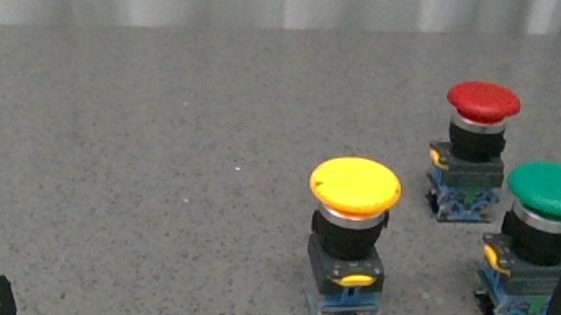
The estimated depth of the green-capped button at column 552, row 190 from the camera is 10.9 in.
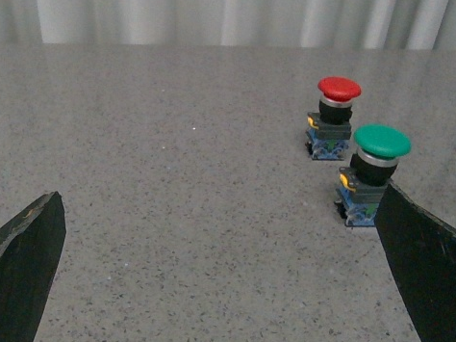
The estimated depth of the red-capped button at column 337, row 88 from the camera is 13.8 in.
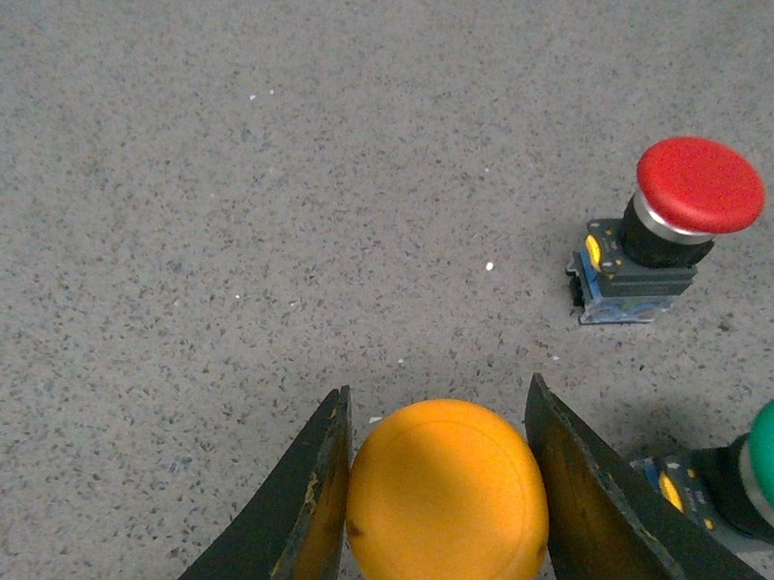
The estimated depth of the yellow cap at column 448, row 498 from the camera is 3.2 in.
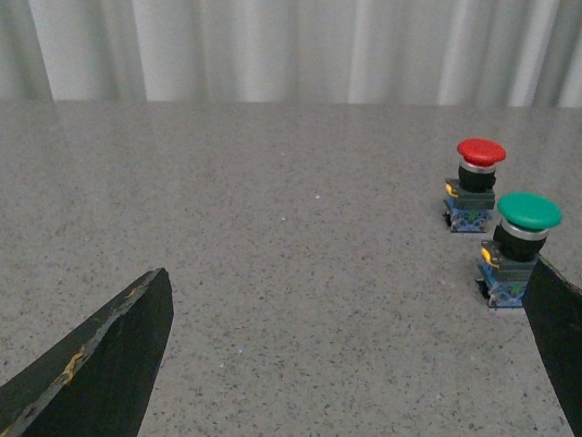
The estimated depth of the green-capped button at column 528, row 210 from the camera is 10.9 in.
